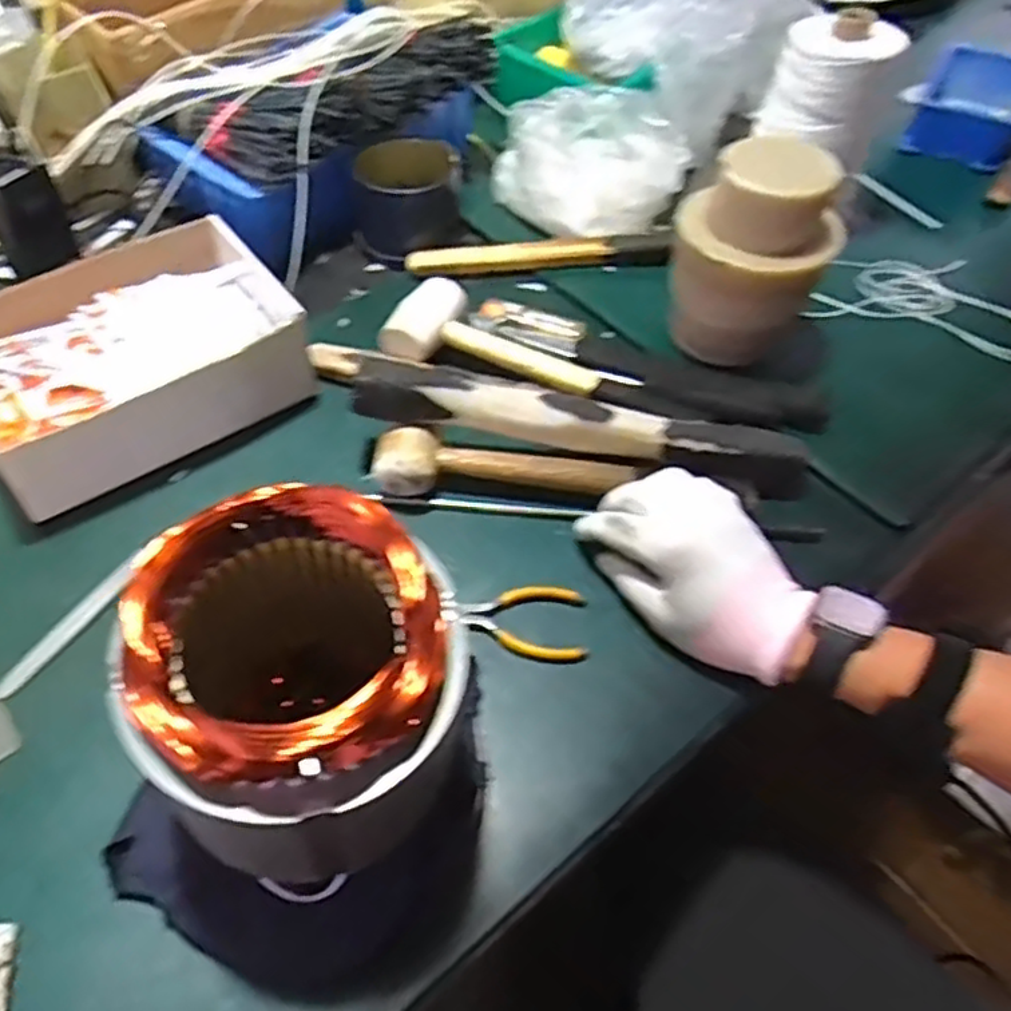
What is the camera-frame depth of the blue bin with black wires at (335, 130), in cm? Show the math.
Edge pixels: (200, 215), (480, 14)
True size across the view: about 33.7 cm
Size in pixels = sqrt((480 - 200)^2 + (215 - 14)^2) = 345 px
Focal length: about 810 px
Depth = focal length * true size / size in pixels = 810 * 33.7 / 345 = 79.1 cm
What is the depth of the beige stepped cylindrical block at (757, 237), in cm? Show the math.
Edge pixels: (816, 144), (680, 351)
True size across the view: about 18.4 cm
Size in pixels = sqrt((816 - 680)^2 + (351 - 144)^2) = 248 px
Depth = focal length * true size / size in pixels = 810 * 18.4 / 248 = 60.1 cm
